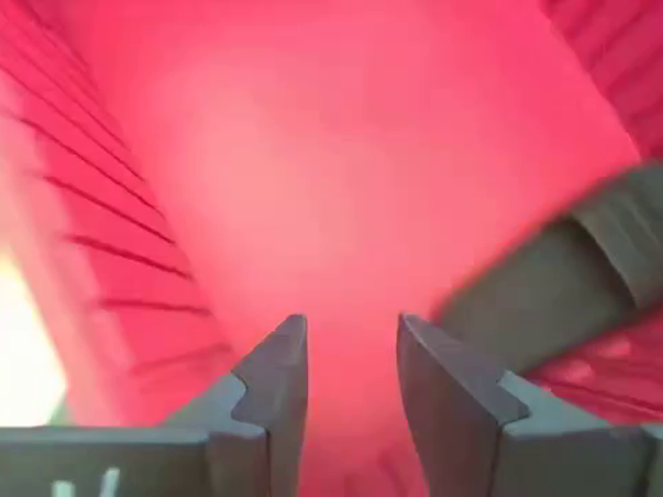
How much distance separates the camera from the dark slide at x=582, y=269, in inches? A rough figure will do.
14 in
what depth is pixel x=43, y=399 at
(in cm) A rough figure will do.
35 cm
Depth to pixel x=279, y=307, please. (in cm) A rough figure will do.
37 cm
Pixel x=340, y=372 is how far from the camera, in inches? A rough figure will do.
14 in
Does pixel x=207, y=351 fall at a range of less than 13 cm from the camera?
no
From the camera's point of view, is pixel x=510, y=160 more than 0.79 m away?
no
